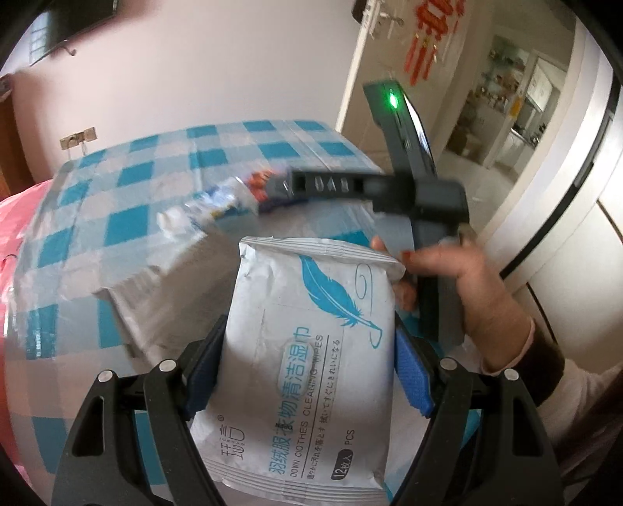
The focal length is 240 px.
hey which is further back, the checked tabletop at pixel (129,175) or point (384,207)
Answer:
I think the checked tabletop at pixel (129,175).
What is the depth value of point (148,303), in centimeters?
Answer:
12.1 cm from the camera.
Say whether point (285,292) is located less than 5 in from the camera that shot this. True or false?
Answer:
True
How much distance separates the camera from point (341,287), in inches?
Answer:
It's roughly 4.1 in from the lens.
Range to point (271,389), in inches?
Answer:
It's 3.1 in away.
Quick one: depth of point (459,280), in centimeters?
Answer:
Roughly 15.2 cm.
